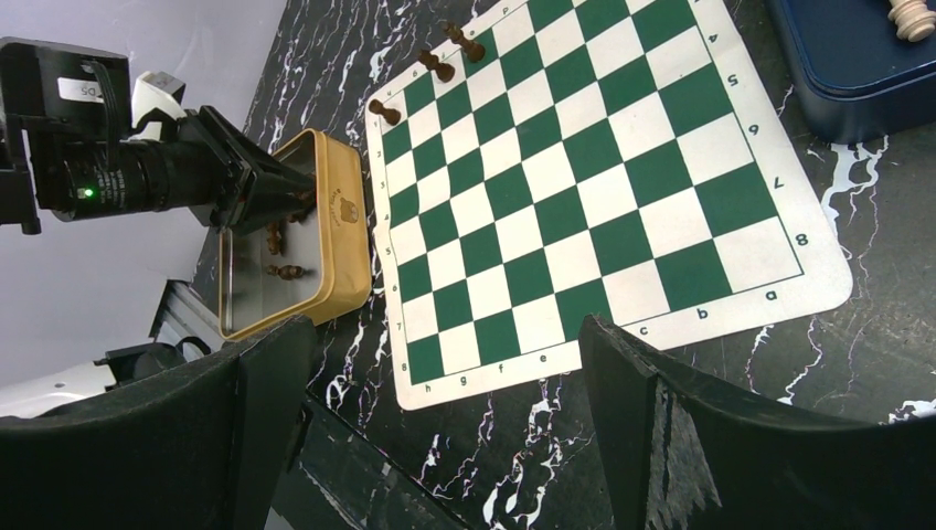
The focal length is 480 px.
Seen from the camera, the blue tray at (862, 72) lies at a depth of 262 mm.
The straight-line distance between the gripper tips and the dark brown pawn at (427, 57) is 350 mm.
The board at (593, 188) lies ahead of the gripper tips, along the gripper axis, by 184 mm.
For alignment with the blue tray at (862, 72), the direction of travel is right.
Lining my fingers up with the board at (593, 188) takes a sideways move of 100 mm right.
